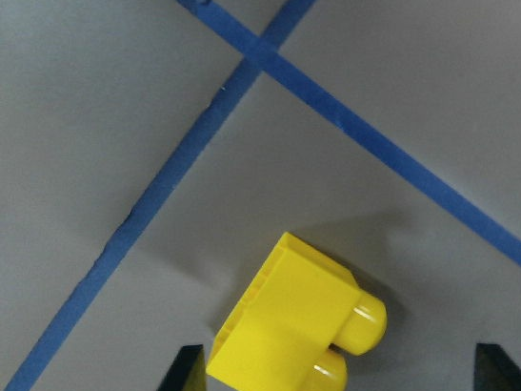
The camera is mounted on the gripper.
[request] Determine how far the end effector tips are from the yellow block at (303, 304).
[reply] About 26 mm.
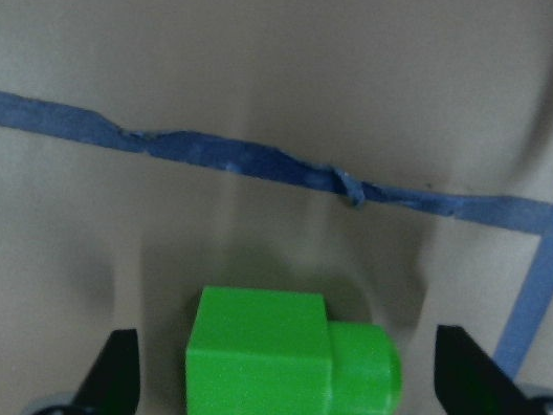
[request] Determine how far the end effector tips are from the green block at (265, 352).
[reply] About 39 mm.
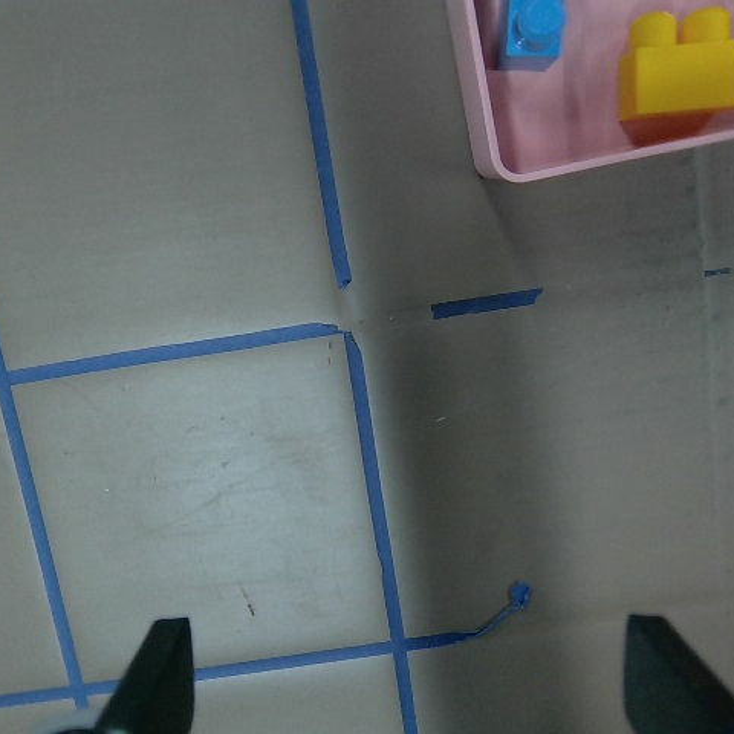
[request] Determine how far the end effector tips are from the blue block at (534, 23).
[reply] About 346 mm.
